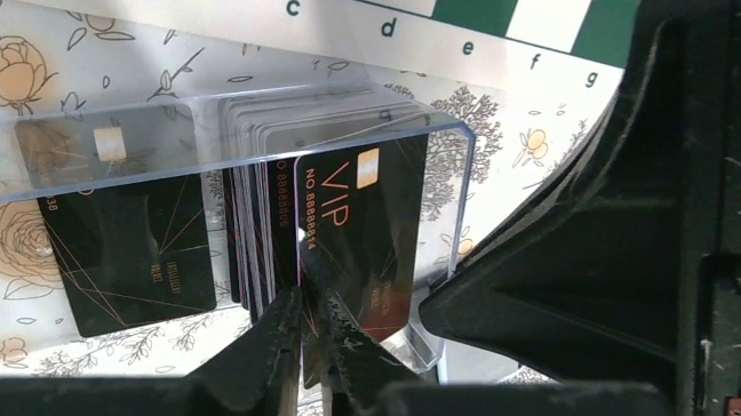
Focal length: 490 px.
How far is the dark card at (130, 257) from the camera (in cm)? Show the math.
Actual size ≈ 5.3 cm
Edge pixels: (60, 268), (208, 245)
Size in the image = sqrt((208 - 60)^2 + (268 - 245)^2) = 150 px
Distance from the camera = focal length * actual size / size in the image = 490 * 5.3 / 150 = 17.3 cm
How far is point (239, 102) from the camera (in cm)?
16.9
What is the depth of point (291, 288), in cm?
14.7
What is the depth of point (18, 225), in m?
0.17
